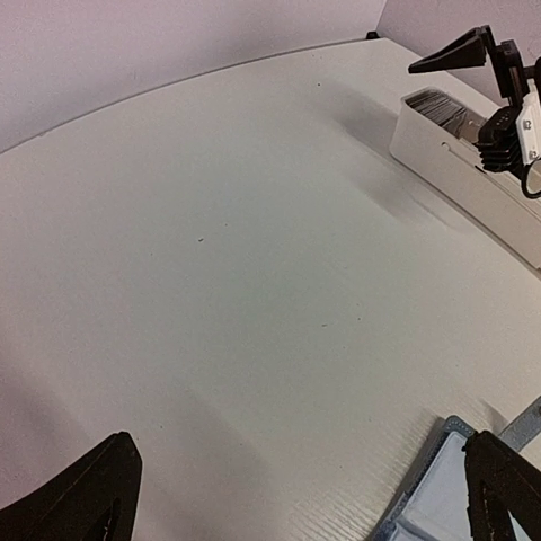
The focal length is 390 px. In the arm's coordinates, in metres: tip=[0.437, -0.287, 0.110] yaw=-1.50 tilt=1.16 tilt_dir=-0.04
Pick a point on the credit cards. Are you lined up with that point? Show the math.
Credit cards: pixel (441, 104)
Going straight down, the gripper lands at: (254, 496)
Error right in the image: about 0.158 m
Error up in the image: about 0.342 m
Image right, in the arm's axes = (cos(yaw), sin(yaw)) = (cos(-1.50), sin(-1.50)) = (0.071, -0.997)
Image up, in the arm's axes = (-sin(yaw), cos(yaw)) = (0.997, 0.071)
Move = error right * image right + error up * image up = 0.158 * (0.071, -0.997) + 0.342 * (0.997, 0.071) = (0.352, -0.133) m
Target = tip + move = (0.437, -0.287) + (0.352, -0.133) = (0.789, -0.420) m
Distance to move = sqrt(0.352^2 + (-0.133)^2) = 0.376 m
Lined up (within 0.02 m)? 0.376 >= 0.02, so no
